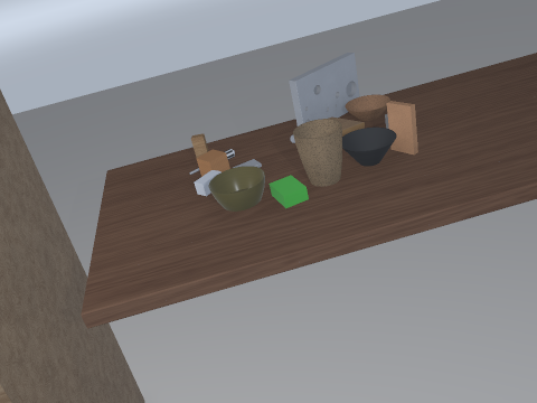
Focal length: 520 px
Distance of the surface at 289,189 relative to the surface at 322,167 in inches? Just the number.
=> 2.8
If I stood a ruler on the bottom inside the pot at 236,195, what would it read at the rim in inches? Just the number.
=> 1.6
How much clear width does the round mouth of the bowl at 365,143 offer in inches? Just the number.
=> 3.9
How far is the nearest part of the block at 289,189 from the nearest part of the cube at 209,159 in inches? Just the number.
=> 6.0
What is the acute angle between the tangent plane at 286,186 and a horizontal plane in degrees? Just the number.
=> 0
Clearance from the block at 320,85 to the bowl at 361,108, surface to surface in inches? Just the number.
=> 0.6
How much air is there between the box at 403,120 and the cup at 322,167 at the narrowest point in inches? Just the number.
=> 4.3
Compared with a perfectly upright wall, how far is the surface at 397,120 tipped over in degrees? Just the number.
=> 0
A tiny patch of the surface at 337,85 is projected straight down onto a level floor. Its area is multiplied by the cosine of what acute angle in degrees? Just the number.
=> 89
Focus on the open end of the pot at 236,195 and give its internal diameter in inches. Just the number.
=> 3.9
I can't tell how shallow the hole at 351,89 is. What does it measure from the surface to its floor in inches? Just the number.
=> 0.5
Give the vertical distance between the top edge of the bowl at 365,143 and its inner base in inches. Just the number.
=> 1.7
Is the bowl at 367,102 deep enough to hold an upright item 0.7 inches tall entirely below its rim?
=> Yes
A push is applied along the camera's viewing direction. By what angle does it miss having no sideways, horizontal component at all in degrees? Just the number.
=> 61
